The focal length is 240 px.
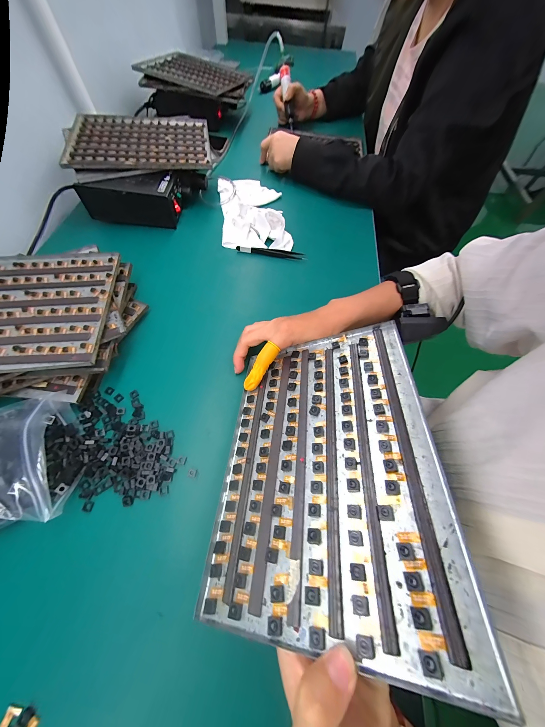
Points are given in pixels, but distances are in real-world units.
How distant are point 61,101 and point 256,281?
0.582 m

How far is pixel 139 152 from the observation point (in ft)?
1.434

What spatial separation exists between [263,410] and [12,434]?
26.3 centimetres

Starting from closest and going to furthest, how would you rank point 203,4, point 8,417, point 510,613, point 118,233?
point 510,613 → point 8,417 → point 118,233 → point 203,4

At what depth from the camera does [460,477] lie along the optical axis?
19.8 cm

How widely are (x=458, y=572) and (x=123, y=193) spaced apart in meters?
0.602

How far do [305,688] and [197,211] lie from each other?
0.610 metres

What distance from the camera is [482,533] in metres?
0.171

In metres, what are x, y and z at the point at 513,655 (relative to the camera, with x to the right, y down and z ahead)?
(0.151, 0.182, 0.148)

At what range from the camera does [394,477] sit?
0.171 m

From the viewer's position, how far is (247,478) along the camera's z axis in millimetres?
224

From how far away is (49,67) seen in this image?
18.10 inches

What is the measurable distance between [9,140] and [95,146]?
21.4cm

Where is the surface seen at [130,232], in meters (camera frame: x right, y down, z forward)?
(-0.267, -0.246, 0.444)

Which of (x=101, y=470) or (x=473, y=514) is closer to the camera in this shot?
(x=473, y=514)

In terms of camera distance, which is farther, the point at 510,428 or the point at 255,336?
the point at 255,336

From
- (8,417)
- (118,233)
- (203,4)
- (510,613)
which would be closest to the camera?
(510,613)

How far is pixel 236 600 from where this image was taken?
0.554ft

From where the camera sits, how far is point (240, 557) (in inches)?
7.20

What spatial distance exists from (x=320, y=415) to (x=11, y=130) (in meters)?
0.800

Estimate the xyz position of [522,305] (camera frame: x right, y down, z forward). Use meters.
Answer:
(0.235, -0.055, 0.222)

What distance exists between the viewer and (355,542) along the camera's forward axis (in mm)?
155

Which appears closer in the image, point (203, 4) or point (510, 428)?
point (510, 428)
